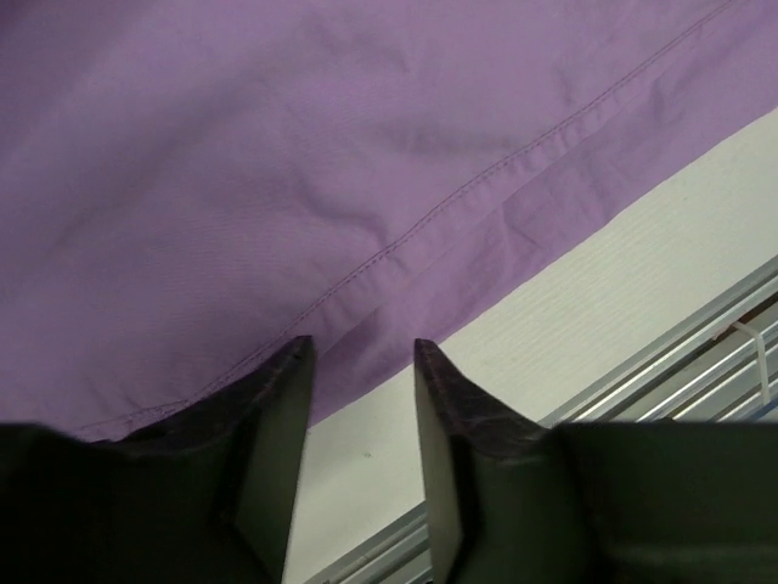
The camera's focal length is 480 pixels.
Advance the TCP 2 cm along its approach direction: would it remain short of the fabric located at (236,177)? True or false?
=> True
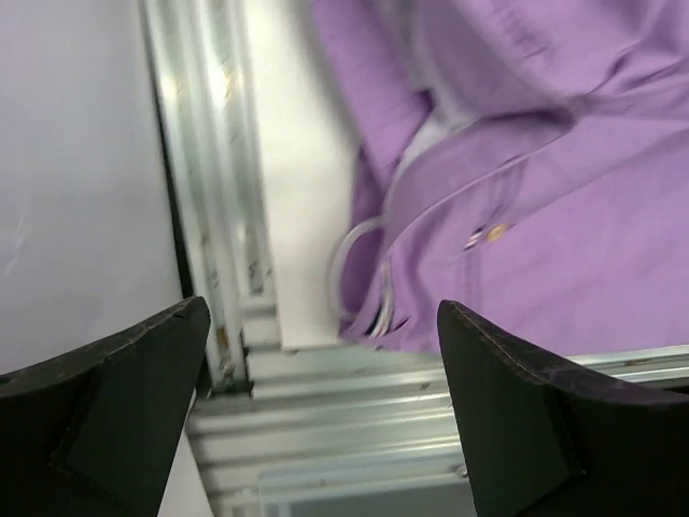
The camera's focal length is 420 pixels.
Advance the TCP 20 cm along its approach direction: would it remain short of the fabric located at (592,223)? True or false?
=> False
